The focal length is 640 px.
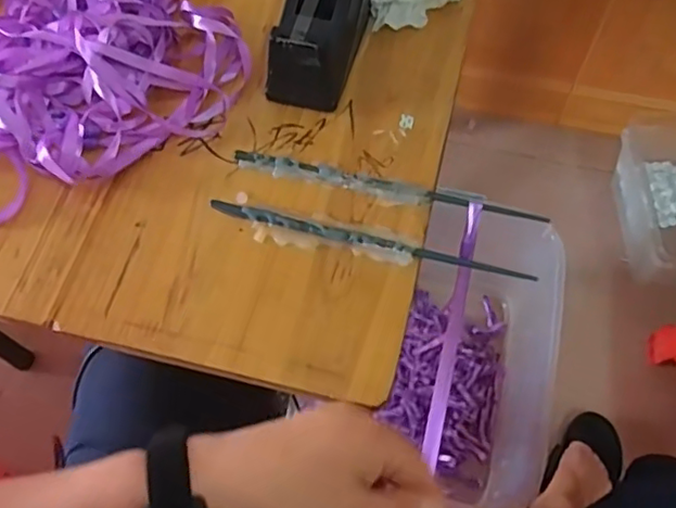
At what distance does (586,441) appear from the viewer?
1.083 m

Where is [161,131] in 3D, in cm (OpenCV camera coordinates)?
(-14.0, -9.7, 50.4)

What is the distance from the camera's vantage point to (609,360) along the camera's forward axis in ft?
4.058

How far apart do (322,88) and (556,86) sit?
91.0cm

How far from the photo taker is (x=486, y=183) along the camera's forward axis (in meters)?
1.395

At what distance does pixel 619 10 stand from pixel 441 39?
0.729m

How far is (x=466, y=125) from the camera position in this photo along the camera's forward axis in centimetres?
138.4

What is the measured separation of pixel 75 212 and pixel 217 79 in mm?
155

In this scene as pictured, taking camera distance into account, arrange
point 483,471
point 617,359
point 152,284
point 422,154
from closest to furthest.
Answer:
point 152,284
point 422,154
point 483,471
point 617,359

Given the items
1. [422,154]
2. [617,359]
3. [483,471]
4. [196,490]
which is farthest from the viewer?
[617,359]

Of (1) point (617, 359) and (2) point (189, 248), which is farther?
(1) point (617, 359)

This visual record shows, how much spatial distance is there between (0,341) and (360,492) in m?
1.047

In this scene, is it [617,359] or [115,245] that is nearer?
[115,245]

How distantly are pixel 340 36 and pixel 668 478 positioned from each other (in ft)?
1.544

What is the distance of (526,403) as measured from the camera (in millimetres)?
1076

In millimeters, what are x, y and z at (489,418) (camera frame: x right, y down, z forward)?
(260, 281, 1103)

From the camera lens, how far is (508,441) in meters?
1.074

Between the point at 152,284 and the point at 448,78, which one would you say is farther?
the point at 448,78

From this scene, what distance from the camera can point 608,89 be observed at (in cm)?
126.2

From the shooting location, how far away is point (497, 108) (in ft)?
4.374

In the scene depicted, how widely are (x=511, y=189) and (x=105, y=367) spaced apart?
996 millimetres

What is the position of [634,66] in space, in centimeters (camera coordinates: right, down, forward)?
(55.4, -35.0, 120.9)

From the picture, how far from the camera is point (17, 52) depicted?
1.736 ft
